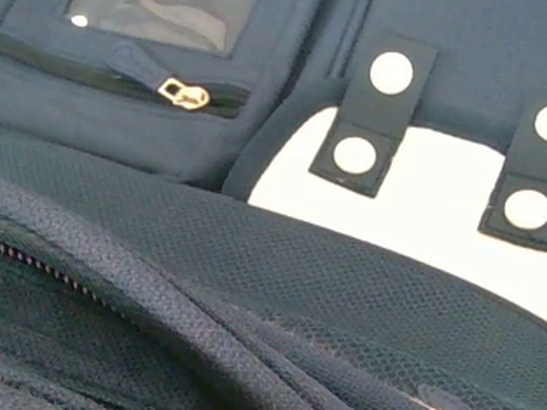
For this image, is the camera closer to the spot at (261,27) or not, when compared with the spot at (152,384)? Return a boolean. False
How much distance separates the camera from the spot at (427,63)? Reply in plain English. From the lens, the spot at (427,63) is about 226 mm away.
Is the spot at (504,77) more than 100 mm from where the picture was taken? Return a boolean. True
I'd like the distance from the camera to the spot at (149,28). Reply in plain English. The picture puts the spot at (149,28) at a depth of 254 mm.
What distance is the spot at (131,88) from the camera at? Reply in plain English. The spot at (131,88) lies at roughly 242 mm from the camera.
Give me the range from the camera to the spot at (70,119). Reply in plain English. From the lens, the spot at (70,119) is about 239 mm away.
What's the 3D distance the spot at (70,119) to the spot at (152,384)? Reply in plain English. distance from the spot at (70,119) to the spot at (152,384) is roughly 182 mm
